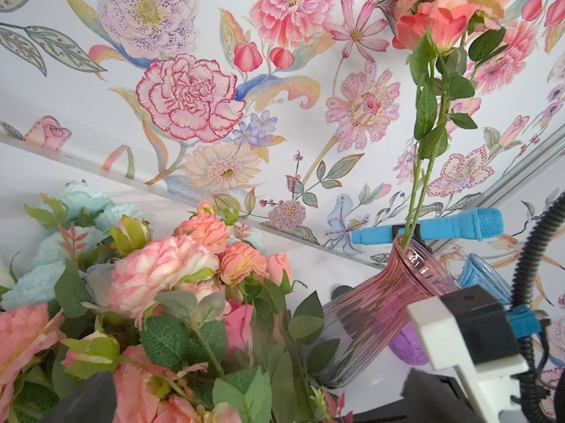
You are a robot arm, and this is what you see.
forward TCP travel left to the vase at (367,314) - 22.7cm
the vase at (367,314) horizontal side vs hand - right
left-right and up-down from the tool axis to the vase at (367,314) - right 13.5cm, down 18.4cm
